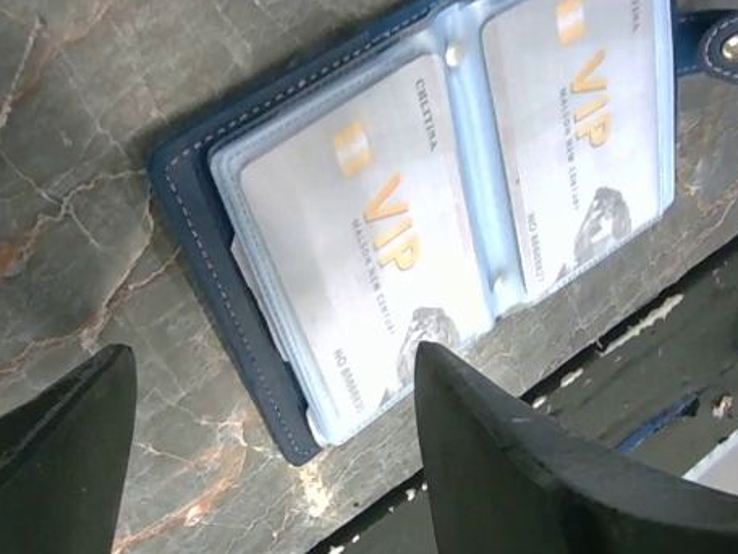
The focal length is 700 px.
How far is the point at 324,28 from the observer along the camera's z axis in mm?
153

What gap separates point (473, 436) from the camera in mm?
105

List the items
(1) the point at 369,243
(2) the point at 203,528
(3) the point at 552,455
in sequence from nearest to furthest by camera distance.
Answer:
(3) the point at 552,455 < (1) the point at 369,243 < (2) the point at 203,528

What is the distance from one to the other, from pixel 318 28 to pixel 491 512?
0.345 feet

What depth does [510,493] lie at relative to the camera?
3.53 inches

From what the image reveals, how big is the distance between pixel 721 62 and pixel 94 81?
178mm

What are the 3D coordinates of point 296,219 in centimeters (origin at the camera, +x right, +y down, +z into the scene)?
(-1.6, -1.3, 15.4)

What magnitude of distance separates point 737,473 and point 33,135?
0.40m

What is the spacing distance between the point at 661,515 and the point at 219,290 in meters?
0.11

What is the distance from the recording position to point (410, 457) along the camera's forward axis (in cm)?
23.2

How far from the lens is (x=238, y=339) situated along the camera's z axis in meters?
0.17

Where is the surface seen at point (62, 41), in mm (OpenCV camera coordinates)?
(-56, -43, 122)

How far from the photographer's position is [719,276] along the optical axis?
0.30 meters

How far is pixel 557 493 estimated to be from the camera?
0.253ft

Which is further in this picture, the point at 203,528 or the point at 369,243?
the point at 203,528

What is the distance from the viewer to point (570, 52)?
0.18m

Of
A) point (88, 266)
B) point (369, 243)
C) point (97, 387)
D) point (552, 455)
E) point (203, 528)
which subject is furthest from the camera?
point (203, 528)

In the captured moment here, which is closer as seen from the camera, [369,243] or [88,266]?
[88,266]

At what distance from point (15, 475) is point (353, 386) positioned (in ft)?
0.38

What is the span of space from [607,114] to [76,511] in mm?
169

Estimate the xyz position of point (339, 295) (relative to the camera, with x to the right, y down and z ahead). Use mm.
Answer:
(-8, 4, 170)

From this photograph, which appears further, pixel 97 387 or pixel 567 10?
pixel 567 10

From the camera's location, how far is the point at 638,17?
19.3cm
